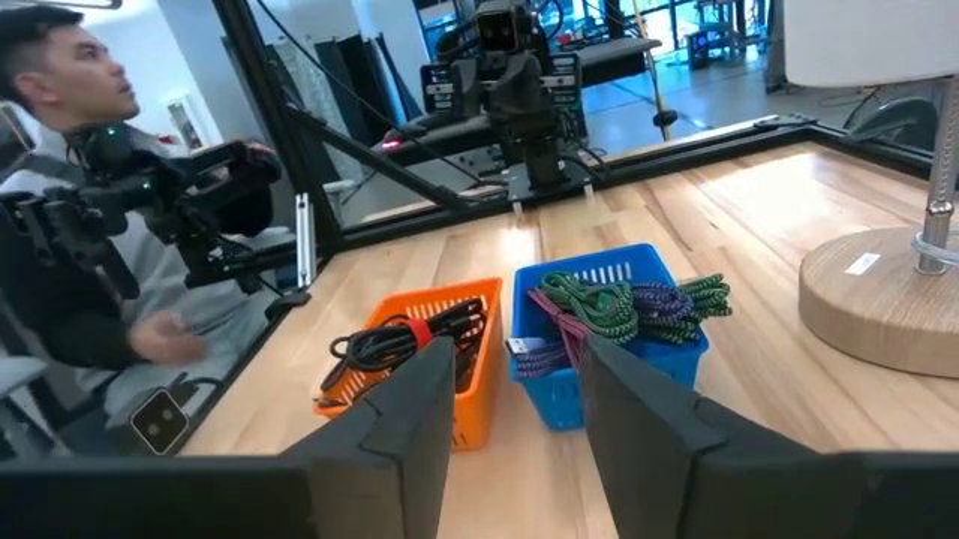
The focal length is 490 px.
Looking at the image, how far left or right of the fingertips is the orange basket at 421,304 in mm?
Answer:
Left: 59 millimetres
In 3D, how far are the fingertips from the blue basket at 631,262 in mm?
Answer:
314 millimetres
